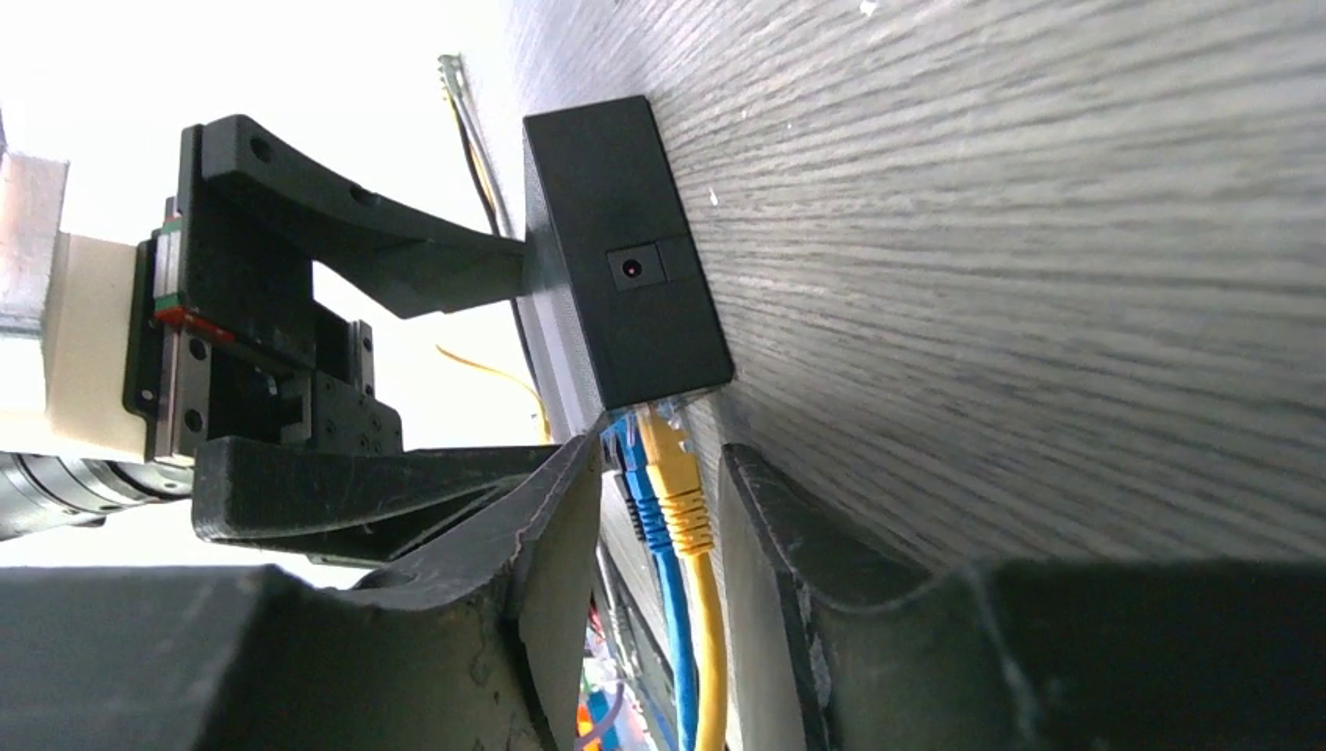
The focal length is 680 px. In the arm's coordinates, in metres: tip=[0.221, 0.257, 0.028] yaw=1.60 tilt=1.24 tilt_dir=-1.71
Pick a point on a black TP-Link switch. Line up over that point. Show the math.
Black TP-Link switch: pixel (619, 319)
Going straight down, the gripper lands at: (664, 451)
Error right in the picture ≈ -0.013 m
Error up in the picture ≈ 0.027 m
Picture right, in the arm's axes = (cos(yaw), sin(yaw)) = (cos(1.60), sin(1.60)) = (-0.029, 1.000)
Picture up, in the arm's axes = (-sin(yaw), cos(yaw)) = (-1.000, -0.029)
Move = error right × picture right + error up × picture up = -0.013 × (-0.029, 1.000) + 0.027 × (-1.000, -0.029) = (-0.027, -0.014) m
Target = tip + move = (0.221, 0.257) + (-0.027, -0.014) = (0.194, 0.243) m
Length of the move = √((-0.027)² + (-0.014)²) = 0.030 m
Lined up to begin with (within 0.02 m)? 0.030 ≥ 0.02, so no
